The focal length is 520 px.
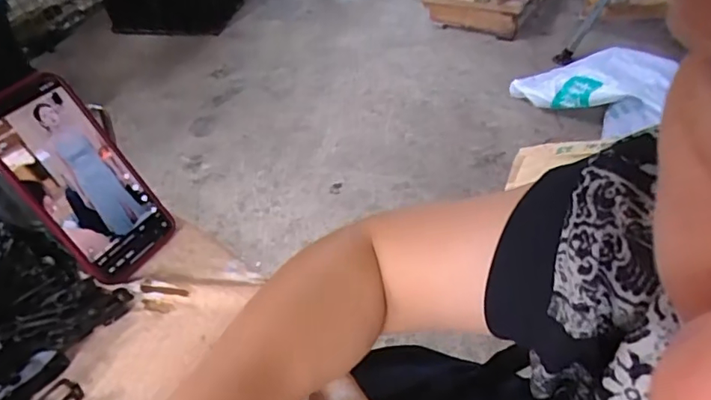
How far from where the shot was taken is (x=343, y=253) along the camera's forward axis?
0.356 m

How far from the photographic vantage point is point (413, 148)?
69.17 inches

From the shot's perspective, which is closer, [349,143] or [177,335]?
[177,335]

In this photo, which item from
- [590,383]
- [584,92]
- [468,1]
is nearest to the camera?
[590,383]

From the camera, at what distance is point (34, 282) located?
37.2cm

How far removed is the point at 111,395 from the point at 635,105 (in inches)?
75.41

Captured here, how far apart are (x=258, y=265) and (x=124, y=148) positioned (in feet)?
1.728

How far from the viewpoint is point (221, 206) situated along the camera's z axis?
1428 mm

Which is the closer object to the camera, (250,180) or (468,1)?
(250,180)

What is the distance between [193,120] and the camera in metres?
1.631

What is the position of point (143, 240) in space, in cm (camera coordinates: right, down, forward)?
(-17.1, 3.3, 41.5)

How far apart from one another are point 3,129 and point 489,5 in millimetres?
2336

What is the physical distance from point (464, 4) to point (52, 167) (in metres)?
2.073

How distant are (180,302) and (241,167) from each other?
3.885ft

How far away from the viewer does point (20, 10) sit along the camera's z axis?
1596 millimetres

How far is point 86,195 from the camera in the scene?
38.6 cm

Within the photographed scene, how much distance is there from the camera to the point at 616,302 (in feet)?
0.882

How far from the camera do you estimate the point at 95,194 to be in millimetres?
390

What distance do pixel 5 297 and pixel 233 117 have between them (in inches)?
54.18

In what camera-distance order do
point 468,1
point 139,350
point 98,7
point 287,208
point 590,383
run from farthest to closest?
point 468,1, point 98,7, point 287,208, point 139,350, point 590,383

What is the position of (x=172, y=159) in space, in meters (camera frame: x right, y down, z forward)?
(-0.535, -0.119, 1.496)

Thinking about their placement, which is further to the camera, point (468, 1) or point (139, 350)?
point (468, 1)

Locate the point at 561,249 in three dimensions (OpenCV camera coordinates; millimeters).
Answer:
(107, 25, 280)
